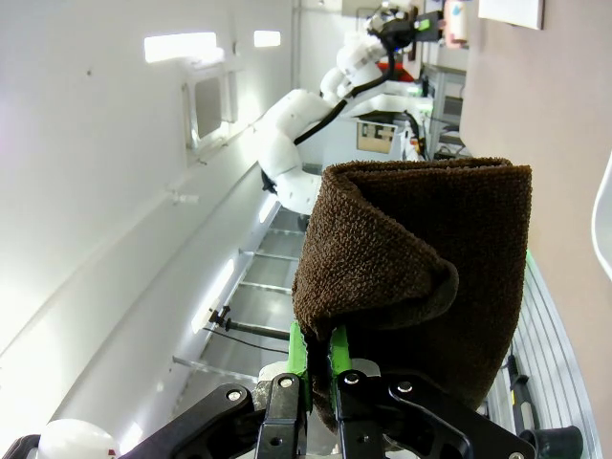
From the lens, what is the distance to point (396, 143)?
314.7 cm

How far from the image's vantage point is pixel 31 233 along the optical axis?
1347mm

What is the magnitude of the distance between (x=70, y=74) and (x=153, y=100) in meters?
0.808

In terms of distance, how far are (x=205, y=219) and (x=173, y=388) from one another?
1669mm

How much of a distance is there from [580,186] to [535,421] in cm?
46.1

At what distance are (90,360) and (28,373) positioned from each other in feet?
1.870

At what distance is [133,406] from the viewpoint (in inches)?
91.09

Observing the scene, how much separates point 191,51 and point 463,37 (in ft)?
8.262

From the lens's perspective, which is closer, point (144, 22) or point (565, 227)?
point (565, 227)

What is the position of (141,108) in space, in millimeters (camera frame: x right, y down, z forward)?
(-1120, -874, 2081)

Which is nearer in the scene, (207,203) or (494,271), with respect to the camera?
(494,271)

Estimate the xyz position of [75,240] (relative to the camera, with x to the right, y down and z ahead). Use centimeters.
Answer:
(-130.5, 2.2, 167.2)

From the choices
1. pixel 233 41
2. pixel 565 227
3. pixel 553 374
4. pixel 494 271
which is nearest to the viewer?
pixel 494 271

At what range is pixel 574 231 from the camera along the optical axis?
1.089 ft

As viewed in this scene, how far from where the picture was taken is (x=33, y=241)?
4.495 feet

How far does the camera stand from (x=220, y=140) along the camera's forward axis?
3.330 meters

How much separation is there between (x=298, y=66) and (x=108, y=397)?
208.00 inches

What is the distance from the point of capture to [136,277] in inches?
89.38

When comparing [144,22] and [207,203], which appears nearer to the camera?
[144,22]

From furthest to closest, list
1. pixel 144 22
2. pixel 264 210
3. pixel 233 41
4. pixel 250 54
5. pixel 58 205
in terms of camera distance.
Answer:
pixel 264 210 > pixel 250 54 > pixel 233 41 > pixel 144 22 > pixel 58 205

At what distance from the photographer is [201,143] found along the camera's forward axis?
2.971 m

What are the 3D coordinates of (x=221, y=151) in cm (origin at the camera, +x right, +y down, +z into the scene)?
(-84.2, -85.3, 335.4)

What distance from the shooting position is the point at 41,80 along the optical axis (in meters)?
1.231
